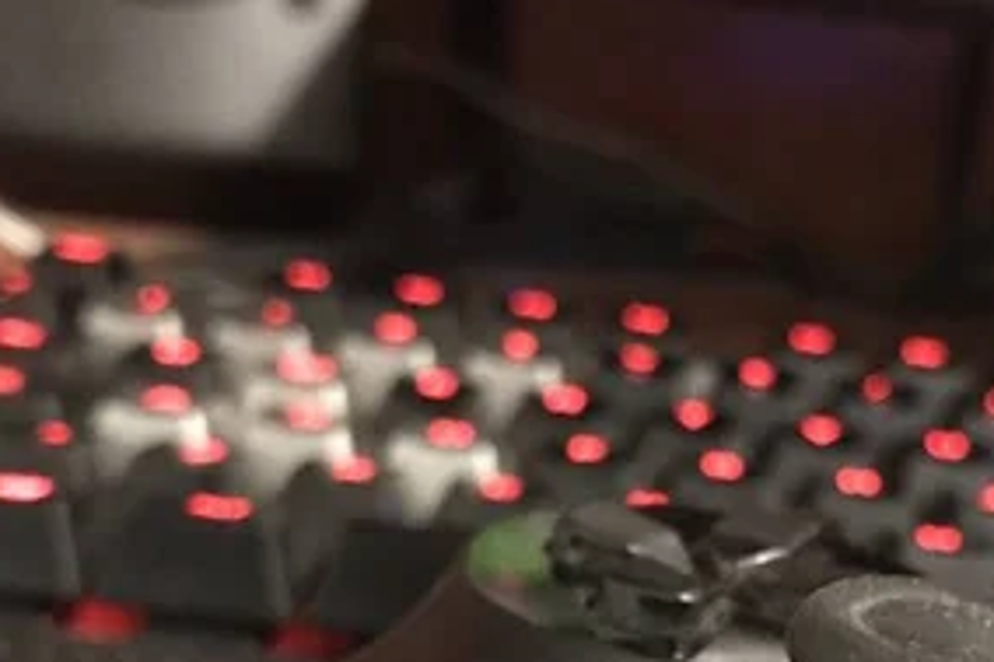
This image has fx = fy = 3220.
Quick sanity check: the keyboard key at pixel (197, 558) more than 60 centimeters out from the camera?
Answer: No
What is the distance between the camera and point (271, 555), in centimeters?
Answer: Approx. 26.6 centimeters
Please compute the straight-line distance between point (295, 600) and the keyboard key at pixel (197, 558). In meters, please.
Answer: Approx. 0.009 meters
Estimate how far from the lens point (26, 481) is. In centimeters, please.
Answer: Approx. 27.3 centimeters
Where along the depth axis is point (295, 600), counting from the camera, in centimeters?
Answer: Approx. 26.6 centimeters
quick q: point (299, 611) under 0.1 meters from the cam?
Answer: No
